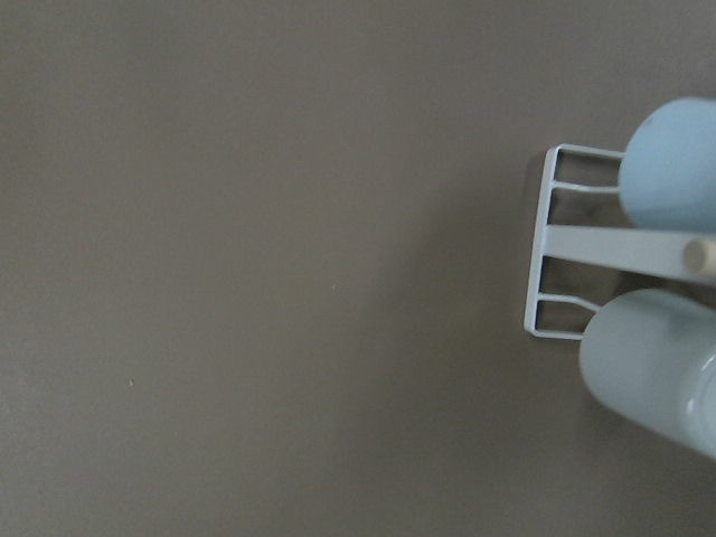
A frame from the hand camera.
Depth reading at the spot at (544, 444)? 37.9 cm
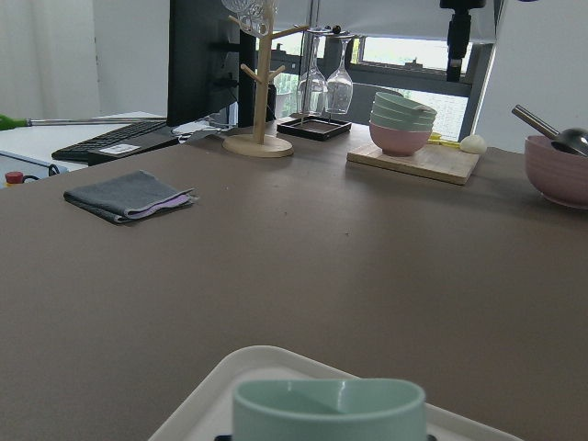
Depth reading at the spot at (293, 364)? 30.7 cm
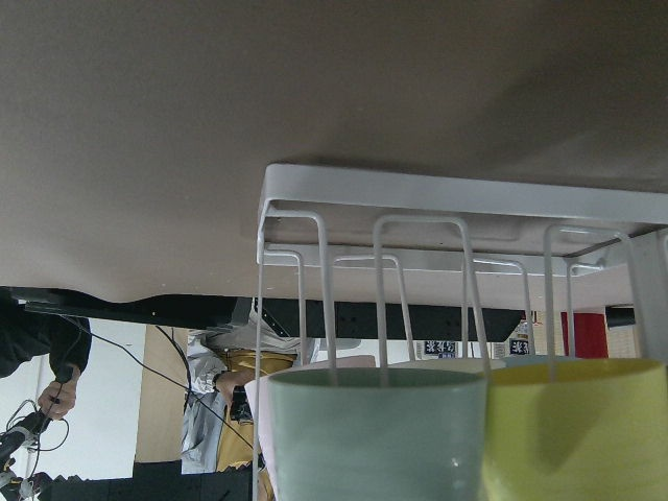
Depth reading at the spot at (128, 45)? 11.7 cm
